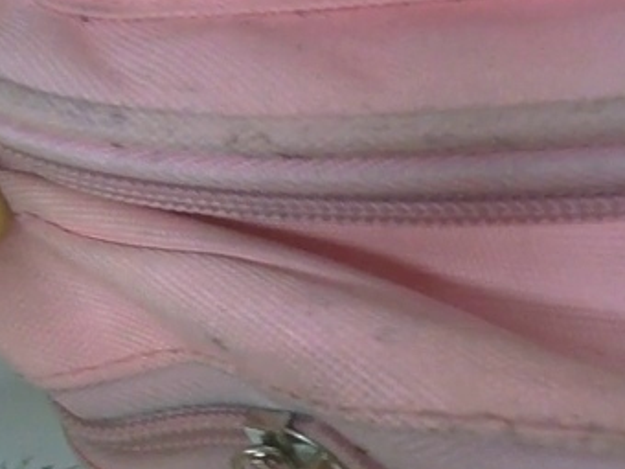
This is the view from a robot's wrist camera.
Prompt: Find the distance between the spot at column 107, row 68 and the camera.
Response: It's about 8.8 cm away.

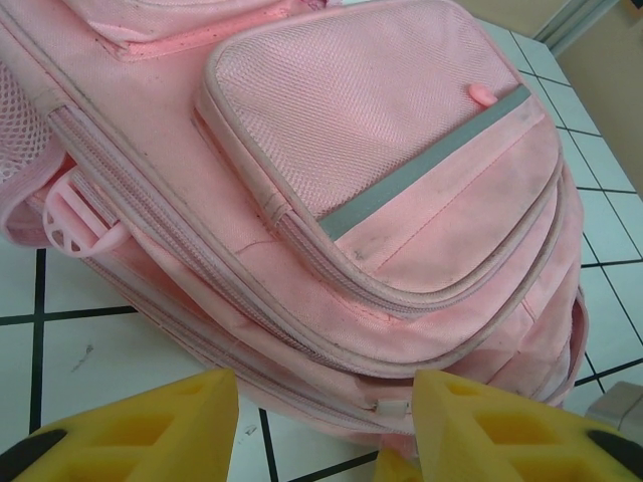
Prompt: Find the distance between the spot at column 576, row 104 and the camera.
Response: It's about 60.6 cm away.

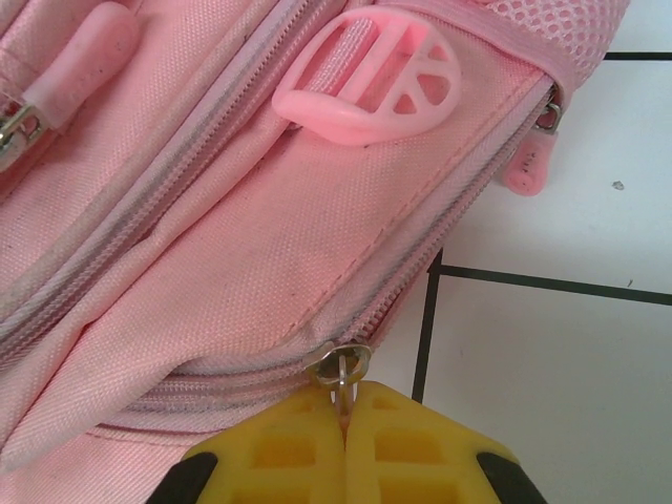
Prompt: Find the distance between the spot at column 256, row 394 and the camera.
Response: It's about 9.7 cm away.

